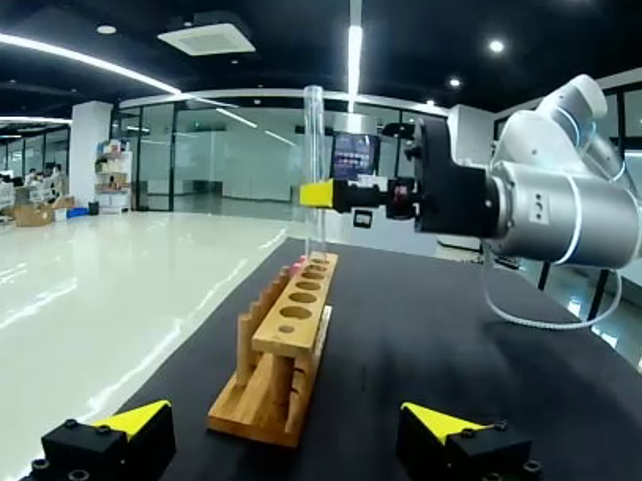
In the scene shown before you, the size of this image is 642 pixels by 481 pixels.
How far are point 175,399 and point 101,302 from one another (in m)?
2.56

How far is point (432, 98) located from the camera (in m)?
4.79

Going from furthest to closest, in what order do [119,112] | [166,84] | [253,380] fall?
1. [119,112]
2. [166,84]
3. [253,380]

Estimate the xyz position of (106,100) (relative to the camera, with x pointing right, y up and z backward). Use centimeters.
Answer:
(-383.2, 276.0, -480.8)

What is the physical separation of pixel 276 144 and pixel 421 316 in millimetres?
5347

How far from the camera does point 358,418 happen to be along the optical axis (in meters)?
0.24

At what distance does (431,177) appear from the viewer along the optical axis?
0.29 m

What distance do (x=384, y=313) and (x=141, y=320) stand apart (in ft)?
6.76

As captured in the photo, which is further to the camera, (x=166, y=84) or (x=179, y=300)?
(x=166, y=84)

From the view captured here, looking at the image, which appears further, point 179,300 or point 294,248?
point 179,300

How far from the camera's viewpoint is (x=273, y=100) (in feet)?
17.59

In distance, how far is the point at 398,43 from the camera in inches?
127.97

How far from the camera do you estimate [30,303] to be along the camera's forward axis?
1.94m

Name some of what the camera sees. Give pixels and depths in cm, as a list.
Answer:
- rack (279,354): 19.1 cm

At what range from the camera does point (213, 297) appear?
2.54 meters

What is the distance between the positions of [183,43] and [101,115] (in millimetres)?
3053

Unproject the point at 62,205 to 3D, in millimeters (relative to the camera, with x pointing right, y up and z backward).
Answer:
(-4567, 807, -4613)

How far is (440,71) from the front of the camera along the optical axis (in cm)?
376.2
